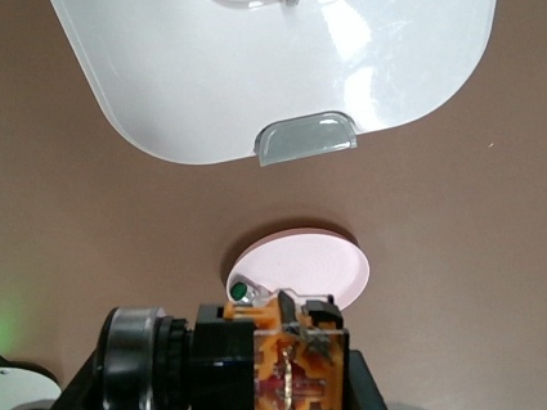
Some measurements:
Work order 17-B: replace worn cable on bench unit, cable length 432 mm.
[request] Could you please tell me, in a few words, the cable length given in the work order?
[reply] 432 mm
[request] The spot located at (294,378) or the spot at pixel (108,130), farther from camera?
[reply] the spot at pixel (108,130)
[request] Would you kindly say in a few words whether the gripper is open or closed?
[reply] It appears closed
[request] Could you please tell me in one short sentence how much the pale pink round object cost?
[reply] I can't tell its price from the photo.
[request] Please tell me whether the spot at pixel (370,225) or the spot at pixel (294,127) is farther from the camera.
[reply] the spot at pixel (370,225)
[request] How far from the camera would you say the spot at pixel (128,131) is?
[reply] 30.0 centimetres
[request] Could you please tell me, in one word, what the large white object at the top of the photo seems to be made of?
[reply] Plastic
